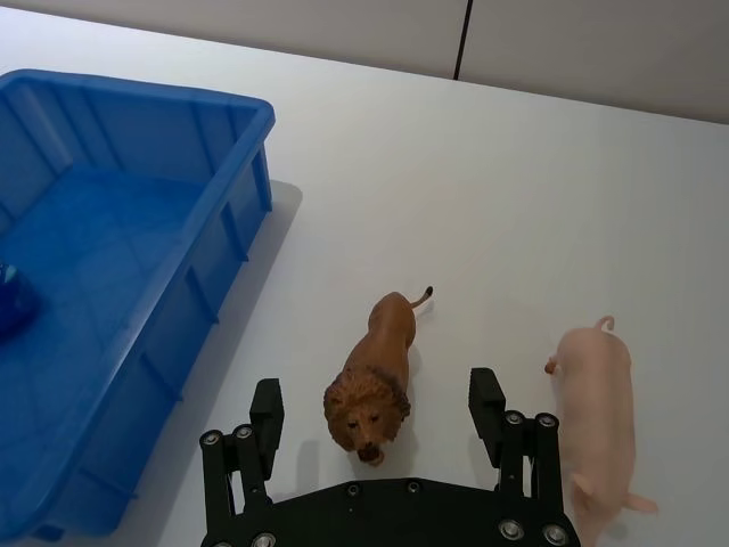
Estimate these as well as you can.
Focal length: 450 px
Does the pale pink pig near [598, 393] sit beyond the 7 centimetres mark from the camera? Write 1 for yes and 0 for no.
1

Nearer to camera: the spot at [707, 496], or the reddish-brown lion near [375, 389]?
The reddish-brown lion near [375, 389]

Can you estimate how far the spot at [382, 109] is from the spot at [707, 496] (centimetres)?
34.3 centimetres

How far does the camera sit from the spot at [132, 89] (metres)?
0.278 metres

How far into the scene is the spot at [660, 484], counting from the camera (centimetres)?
20.6 centimetres

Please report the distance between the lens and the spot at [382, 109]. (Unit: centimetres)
39.6 centimetres

